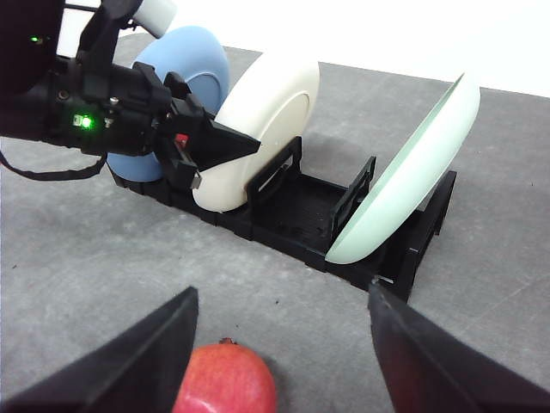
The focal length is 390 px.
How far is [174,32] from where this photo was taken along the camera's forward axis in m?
0.381

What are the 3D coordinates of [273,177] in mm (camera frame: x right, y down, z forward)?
(-11, -33, 465)

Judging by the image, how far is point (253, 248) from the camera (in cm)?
42.6

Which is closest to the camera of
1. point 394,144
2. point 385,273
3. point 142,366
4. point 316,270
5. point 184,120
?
point 142,366

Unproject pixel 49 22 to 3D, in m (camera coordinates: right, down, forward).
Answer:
(-0.144, -0.113, 0.240)

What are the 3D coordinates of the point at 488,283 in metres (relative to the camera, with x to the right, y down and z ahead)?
(0.195, 0.074, 0.371)

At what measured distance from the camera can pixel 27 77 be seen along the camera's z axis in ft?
0.845

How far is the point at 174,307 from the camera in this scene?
0.107 m

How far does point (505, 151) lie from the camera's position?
0.519 meters

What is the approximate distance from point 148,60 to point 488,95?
0.530m

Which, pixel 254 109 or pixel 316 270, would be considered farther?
pixel 316 270

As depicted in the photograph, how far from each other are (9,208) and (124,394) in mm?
539

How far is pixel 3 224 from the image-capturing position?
1.586ft

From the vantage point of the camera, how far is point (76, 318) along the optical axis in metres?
0.373

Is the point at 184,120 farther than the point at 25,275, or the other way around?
the point at 25,275

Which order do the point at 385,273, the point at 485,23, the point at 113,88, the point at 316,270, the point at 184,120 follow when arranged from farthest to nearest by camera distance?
the point at 485,23 → the point at 316,270 → the point at 385,273 → the point at 184,120 → the point at 113,88

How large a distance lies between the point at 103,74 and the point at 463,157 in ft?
1.440

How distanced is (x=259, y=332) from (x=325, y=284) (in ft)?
0.264

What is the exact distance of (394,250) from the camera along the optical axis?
36.9cm

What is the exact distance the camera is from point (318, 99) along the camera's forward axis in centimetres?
66.4

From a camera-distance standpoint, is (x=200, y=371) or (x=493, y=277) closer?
(x=200, y=371)

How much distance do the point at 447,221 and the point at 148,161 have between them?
1.116 feet

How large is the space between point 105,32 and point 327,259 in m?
0.234
